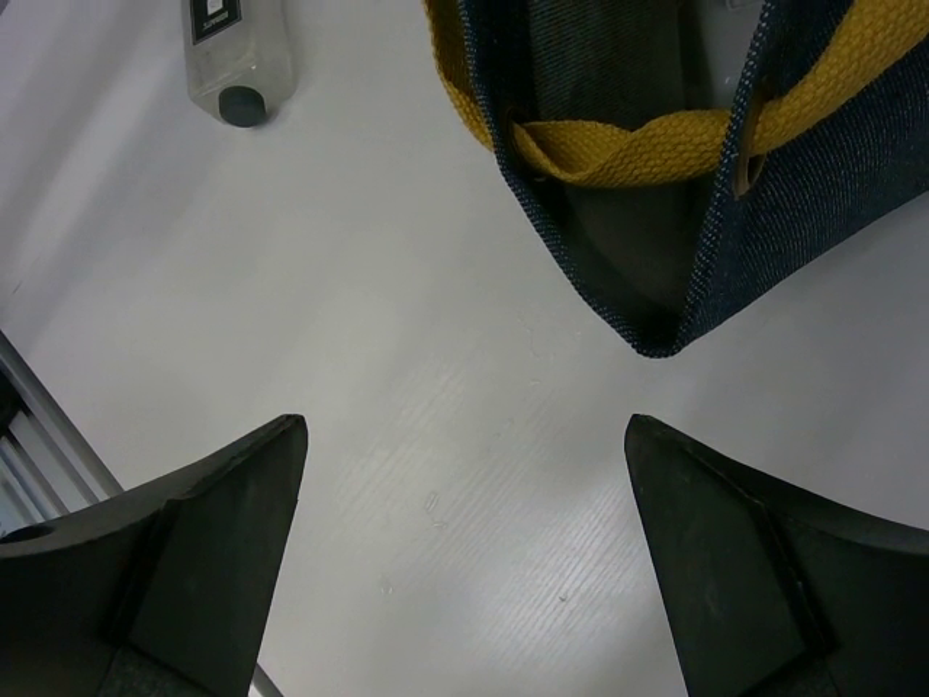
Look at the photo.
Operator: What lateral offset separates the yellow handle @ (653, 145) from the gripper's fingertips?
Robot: 0.045 m to the right
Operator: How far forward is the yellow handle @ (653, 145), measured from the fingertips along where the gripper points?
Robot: 0.042 m
